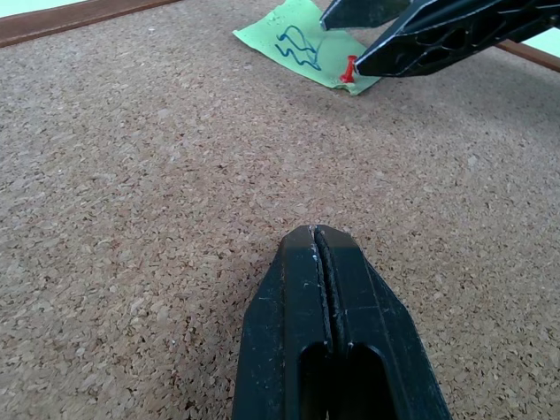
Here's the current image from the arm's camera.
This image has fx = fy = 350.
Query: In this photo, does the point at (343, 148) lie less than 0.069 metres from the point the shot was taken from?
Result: no
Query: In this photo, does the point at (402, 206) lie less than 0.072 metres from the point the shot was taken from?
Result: no
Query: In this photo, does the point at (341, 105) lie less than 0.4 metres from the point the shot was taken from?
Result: yes
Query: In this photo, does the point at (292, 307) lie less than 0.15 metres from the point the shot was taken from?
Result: yes
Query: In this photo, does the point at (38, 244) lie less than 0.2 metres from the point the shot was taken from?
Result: yes
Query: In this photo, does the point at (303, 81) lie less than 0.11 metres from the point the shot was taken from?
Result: no
